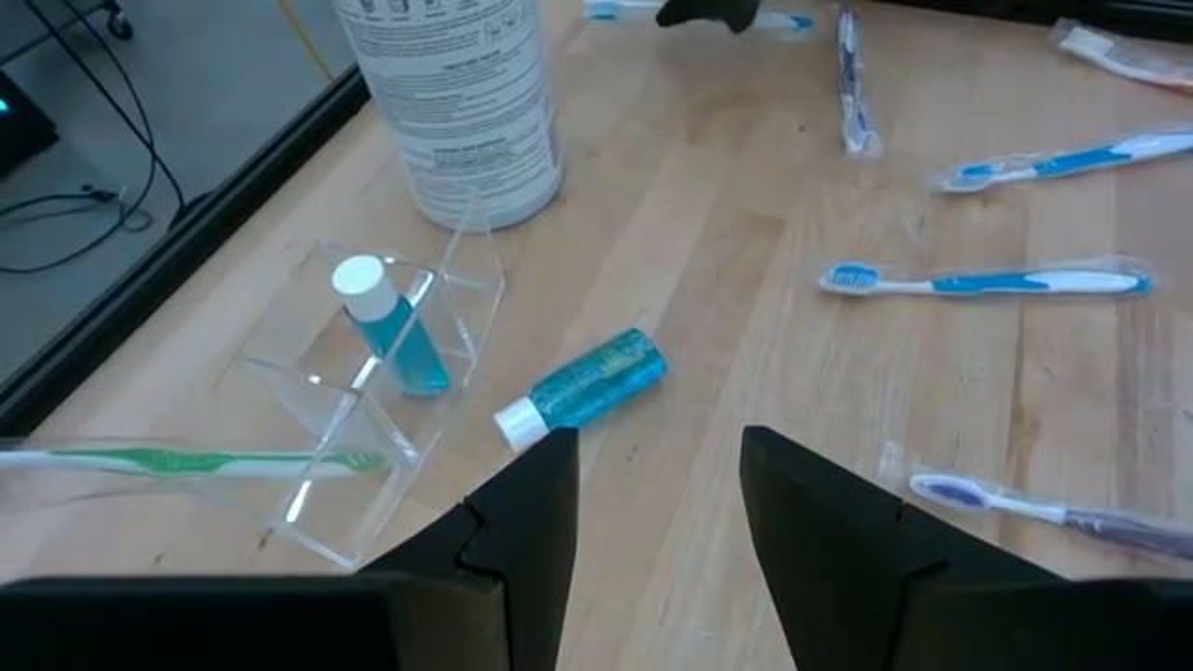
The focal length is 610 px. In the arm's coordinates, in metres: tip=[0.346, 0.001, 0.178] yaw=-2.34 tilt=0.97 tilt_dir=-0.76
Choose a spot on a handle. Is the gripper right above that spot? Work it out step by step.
Handle: at (1115, 528)
Where the gripper would land: (637, 635)
Offset right in the image ≈ 0.213 m
Offset up in the image ≈ 0.038 m
Image right, in the arm's axes = (cos(yaw), sin(yaw)) = (cos(-2.34), sin(-2.34)) = (-0.696, -0.718)
Image up, in the arm's axes = (-sin(yaw), cos(yaw)) = (0.718, -0.696)
Move = offset right · image right + offset up · image up = 0.213 · (-0.696, -0.718) + 0.038 · (0.718, -0.696) = (-0.121, -0.179) m
New position = tip + move = (0.346, 0.001) + (-0.121, -0.179) = (0.225, -0.178) m
Distance to move = √((-0.121)² + (-0.179)²) = 0.216 m
Lined up (within 0.02 m)? 0.216 ≥ 0.02, so no
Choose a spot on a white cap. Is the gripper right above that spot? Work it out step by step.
White cap: at (362, 286)
Where the gripper would land: (637, 635)
Offset right in the image ≈ -0.113 m
Offset up in the image ≈ 0.118 m
Image right, in the arm's axes = (cos(yaw), sin(yaw)) = (cos(-2.34), sin(-2.34)) = (-0.696, -0.718)
Image up, in the arm's axes = (-sin(yaw), cos(yaw)) = (0.718, -0.696)
Move = offset right · image right + offset up · image up = -0.113 · (-0.696, -0.718) + 0.118 · (0.718, -0.696) = (0.163, -0.001) m
New position = tip + move = (0.346, 0.001) + (0.163, -0.001) = (0.509, 0.000) m
Distance to move = √(0.163² + (-0.001)²) = 0.163 m
Lined up (within 0.02 m)? 0.163 ≥ 0.02, so no
